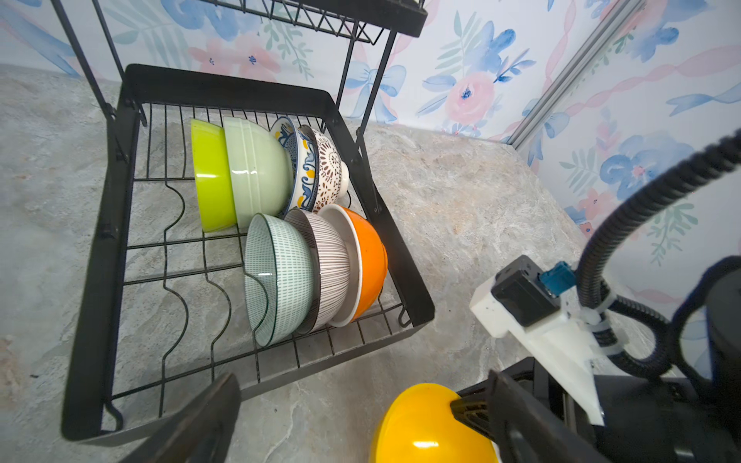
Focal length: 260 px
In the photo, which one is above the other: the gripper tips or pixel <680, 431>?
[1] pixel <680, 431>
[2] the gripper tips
[2]

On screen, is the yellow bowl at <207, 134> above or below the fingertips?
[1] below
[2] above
[2]

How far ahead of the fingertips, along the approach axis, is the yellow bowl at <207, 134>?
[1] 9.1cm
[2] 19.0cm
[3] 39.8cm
[2]

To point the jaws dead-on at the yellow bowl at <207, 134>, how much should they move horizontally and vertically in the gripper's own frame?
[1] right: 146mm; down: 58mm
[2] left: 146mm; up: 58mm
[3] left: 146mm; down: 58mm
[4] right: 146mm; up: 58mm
[2]

